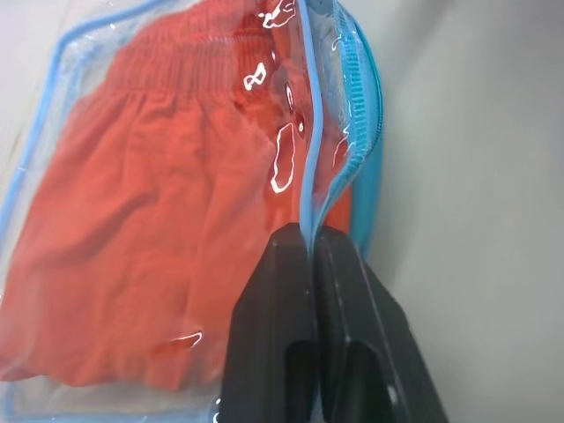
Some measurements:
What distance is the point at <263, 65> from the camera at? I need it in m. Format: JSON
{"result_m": 0.157}
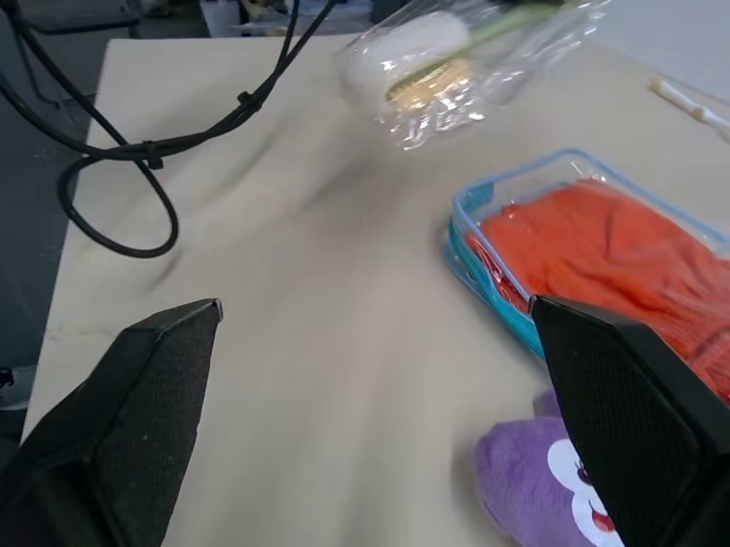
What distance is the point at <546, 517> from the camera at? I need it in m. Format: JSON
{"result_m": 0.180}
